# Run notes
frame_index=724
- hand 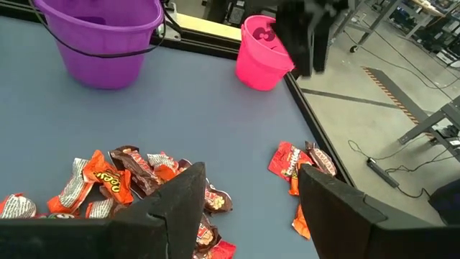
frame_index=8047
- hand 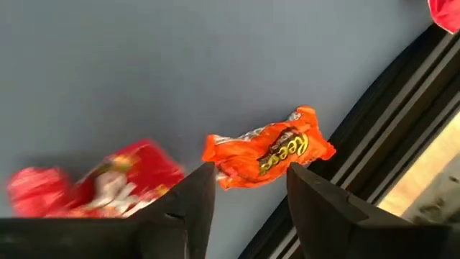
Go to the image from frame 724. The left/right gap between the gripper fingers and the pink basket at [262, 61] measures 5.2 centimetres right.
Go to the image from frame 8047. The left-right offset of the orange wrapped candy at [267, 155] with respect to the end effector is 0.7 centimetres right.
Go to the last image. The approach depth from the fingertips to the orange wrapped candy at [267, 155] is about 0.6 centimetres.
